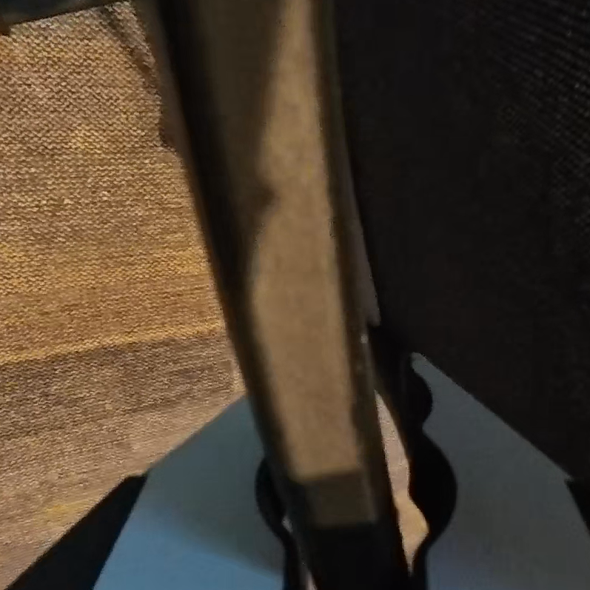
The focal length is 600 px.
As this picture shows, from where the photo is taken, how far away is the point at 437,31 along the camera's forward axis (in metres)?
0.18

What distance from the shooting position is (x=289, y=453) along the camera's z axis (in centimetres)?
6.4

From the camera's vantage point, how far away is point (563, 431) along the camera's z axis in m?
0.15

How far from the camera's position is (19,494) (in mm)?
1091

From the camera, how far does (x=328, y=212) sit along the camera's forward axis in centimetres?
5.4

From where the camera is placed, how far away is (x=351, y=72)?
235mm

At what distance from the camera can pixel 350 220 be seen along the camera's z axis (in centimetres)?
6.1
